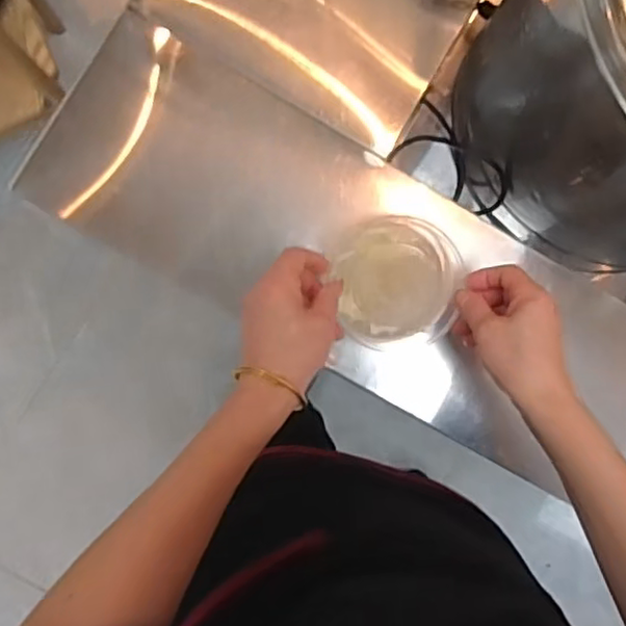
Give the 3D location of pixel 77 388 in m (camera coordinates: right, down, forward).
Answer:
(-0.480, 0.154, 1.487)

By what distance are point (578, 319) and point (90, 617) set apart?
51.0 centimetres

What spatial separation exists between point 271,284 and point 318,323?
4.7 cm

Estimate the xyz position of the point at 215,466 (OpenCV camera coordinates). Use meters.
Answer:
(-0.058, 0.096, 0.441)

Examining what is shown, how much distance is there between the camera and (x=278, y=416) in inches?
18.71

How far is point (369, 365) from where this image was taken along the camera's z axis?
1.154 meters

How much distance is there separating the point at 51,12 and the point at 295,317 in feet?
3.992

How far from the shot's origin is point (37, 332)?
144.2 centimetres

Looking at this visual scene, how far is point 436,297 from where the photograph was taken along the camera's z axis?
1.922ft

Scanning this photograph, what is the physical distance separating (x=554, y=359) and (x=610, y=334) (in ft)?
0.753

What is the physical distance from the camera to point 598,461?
42.9 cm

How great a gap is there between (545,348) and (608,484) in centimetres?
10.2

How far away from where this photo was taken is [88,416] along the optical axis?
150.0cm

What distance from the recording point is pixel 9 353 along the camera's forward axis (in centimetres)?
142.3

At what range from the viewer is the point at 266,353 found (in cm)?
49.4

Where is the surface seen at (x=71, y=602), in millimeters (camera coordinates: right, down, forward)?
(-126, 155, 388)

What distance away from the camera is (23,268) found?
1.421 m

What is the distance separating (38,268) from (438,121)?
90.8 cm
